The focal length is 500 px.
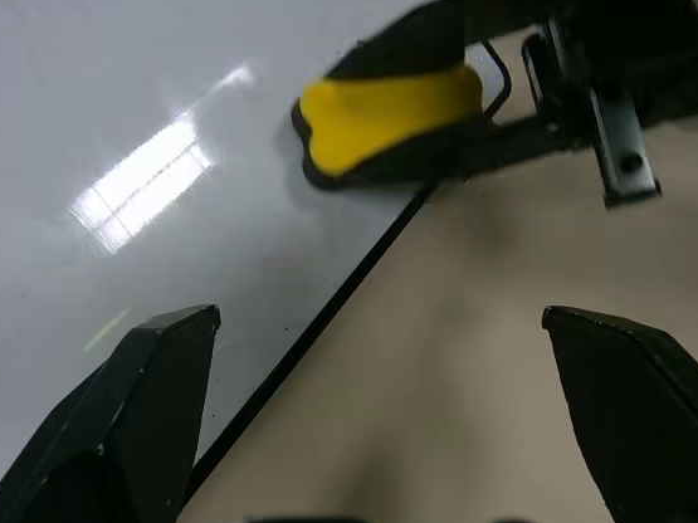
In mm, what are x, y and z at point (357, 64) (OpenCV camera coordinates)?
(3, -65, 165)

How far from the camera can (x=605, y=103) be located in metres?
0.13

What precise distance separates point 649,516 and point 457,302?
11.5cm

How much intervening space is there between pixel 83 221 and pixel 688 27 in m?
0.17

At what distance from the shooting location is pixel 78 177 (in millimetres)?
137

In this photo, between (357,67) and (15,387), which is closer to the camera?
(15,387)

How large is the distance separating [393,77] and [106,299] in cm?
11.6

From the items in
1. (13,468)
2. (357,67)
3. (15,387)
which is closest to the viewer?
(13,468)

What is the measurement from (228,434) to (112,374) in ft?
0.26

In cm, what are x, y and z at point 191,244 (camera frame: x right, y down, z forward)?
(-4.8, -0.5, 15.1)

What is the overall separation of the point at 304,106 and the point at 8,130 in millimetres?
85

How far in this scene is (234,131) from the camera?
0.17m

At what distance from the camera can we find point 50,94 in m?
0.14

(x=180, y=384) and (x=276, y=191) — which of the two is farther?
(x=276, y=191)

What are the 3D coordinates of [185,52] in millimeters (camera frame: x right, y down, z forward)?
(-53, -69, 163)

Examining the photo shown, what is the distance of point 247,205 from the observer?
0.537 ft

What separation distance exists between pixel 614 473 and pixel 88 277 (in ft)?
0.43

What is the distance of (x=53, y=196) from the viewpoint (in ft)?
0.44

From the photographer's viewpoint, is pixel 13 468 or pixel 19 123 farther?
pixel 19 123

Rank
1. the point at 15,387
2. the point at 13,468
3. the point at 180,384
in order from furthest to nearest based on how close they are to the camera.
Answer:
the point at 15,387, the point at 180,384, the point at 13,468

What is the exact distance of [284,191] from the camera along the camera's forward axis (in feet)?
0.56

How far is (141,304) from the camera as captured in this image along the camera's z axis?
0.14 meters

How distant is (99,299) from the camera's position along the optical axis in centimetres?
13.6
